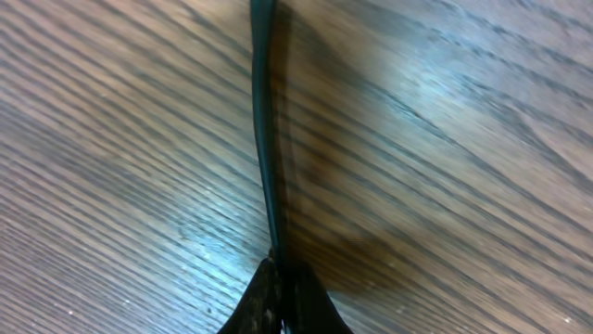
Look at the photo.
Q1. Depth reading at the point at (141, 21) (centimetres)? Just the number.
A1. 8.5

Q2. I need to know: is the point at (167, 310) over 20 centimeters from the camera? (yes/no)
A2. No

Q3. Work out how far the point at (572, 177) is from the camera's viewpoint. [centimetres] Just the number.
A3. 8.3

